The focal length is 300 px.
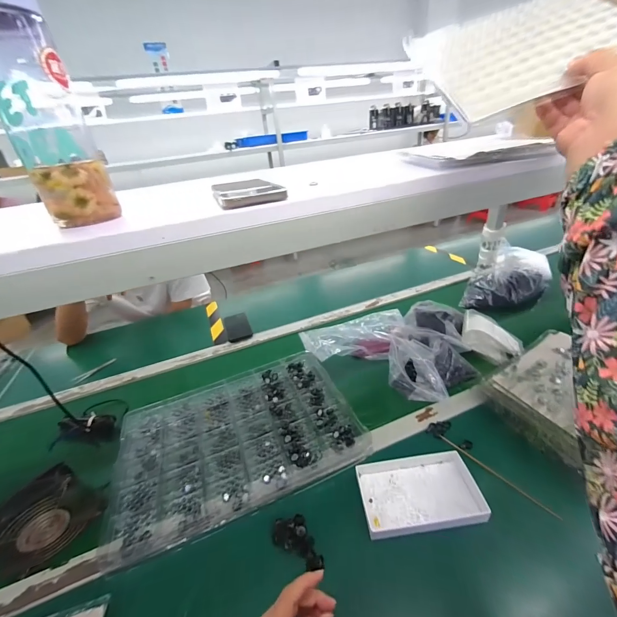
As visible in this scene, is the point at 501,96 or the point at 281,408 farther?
the point at 281,408

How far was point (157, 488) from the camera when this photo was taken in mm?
515

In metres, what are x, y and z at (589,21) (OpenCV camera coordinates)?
(0.300, -0.306, 0.320)

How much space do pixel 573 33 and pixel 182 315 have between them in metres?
1.295

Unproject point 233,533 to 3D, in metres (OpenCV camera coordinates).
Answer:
(-0.110, 0.331, 0.439)

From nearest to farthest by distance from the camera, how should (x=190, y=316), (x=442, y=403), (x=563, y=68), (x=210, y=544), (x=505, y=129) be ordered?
(x=563, y=68)
(x=210, y=544)
(x=442, y=403)
(x=505, y=129)
(x=190, y=316)

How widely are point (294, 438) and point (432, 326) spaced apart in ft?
1.498

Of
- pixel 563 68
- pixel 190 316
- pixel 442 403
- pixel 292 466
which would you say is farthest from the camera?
pixel 190 316

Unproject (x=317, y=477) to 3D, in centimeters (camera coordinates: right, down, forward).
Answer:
(1.6, 29.6, 52.4)

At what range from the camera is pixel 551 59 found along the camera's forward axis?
1.013 feet

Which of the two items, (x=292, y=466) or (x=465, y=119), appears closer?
(x=465, y=119)

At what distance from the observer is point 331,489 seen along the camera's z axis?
509 mm

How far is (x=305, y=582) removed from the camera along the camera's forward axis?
0.317m

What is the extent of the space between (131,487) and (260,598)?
284mm

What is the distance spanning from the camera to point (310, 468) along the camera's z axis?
525 millimetres

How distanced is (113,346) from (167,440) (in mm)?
692

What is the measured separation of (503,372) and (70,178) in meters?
0.735

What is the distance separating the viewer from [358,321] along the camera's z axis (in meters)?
0.921

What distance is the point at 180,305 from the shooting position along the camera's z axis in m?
1.197

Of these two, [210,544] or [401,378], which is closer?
[210,544]

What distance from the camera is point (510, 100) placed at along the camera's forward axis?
305 mm

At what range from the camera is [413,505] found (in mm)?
466

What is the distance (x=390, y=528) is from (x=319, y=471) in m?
0.139
